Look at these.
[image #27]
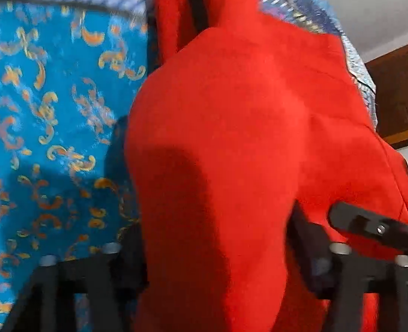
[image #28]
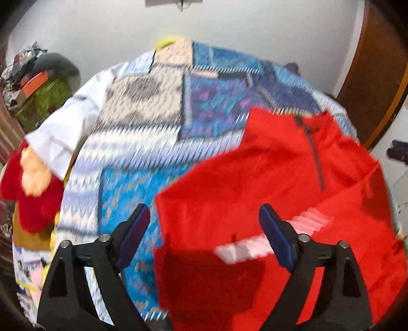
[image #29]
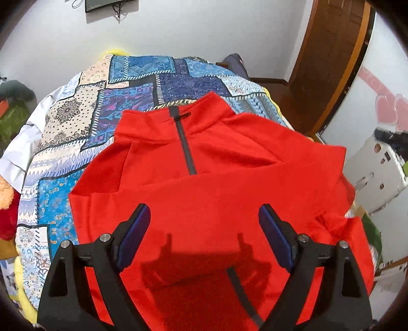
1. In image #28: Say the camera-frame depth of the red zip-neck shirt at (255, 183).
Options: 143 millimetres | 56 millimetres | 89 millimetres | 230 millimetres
230 millimetres
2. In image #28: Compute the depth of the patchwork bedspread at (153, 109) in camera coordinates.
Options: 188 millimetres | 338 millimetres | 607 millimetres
338 millimetres
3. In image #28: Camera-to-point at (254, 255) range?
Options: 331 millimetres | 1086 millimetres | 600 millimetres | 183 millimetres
183 millimetres
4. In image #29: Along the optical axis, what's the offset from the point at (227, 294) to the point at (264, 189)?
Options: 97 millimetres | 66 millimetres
97 millimetres
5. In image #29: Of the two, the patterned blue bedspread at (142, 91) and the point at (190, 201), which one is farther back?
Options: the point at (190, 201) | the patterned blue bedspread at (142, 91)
the patterned blue bedspread at (142, 91)
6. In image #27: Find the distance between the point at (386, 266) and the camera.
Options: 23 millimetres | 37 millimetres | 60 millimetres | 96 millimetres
60 millimetres
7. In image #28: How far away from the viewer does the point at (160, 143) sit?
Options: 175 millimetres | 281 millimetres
281 millimetres
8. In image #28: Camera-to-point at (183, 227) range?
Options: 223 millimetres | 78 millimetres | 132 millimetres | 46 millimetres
223 millimetres
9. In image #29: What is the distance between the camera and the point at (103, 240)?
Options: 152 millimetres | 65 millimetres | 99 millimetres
65 millimetres
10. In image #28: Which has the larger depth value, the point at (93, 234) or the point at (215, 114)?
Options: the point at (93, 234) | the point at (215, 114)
the point at (215, 114)
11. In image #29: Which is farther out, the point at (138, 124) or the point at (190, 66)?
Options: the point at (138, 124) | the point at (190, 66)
the point at (190, 66)
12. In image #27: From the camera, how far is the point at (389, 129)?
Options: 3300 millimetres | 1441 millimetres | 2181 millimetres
1441 millimetres
